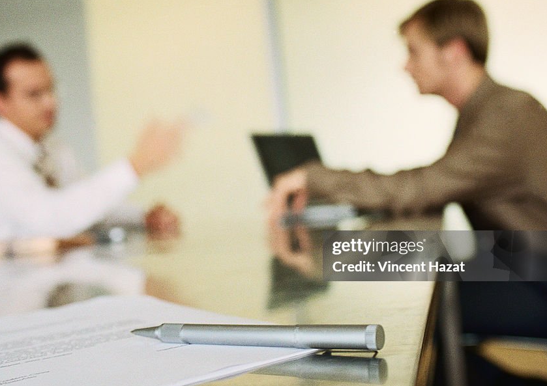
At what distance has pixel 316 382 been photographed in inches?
11.5

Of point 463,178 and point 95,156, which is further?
point 95,156

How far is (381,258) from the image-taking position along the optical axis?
70cm

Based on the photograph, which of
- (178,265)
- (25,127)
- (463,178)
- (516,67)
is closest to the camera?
(178,265)

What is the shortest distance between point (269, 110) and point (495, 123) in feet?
6.60

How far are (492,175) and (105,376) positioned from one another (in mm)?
1106

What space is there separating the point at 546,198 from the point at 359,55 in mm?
1947

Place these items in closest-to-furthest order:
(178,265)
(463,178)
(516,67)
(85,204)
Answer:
1. (178,265)
2. (463,178)
3. (85,204)
4. (516,67)

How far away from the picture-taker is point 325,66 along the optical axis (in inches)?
124

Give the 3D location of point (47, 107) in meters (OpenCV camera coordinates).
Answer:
(-0.76, -0.29, 2.05)

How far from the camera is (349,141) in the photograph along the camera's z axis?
312 centimetres

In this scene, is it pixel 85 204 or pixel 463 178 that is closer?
pixel 463 178

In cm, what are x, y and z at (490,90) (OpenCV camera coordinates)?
(46, -22, 131)

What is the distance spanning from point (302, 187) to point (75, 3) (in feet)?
8.27

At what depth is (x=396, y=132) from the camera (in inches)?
122

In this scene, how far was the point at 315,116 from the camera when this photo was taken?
10.4 feet

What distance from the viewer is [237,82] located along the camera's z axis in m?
3.21

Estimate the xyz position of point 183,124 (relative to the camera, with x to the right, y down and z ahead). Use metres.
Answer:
(-0.25, -0.19, 1.71)

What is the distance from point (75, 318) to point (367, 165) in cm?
268

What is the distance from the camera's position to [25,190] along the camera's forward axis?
5.67 feet

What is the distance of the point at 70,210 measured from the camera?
1.64m

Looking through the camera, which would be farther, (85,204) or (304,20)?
(304,20)

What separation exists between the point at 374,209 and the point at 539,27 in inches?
68.7
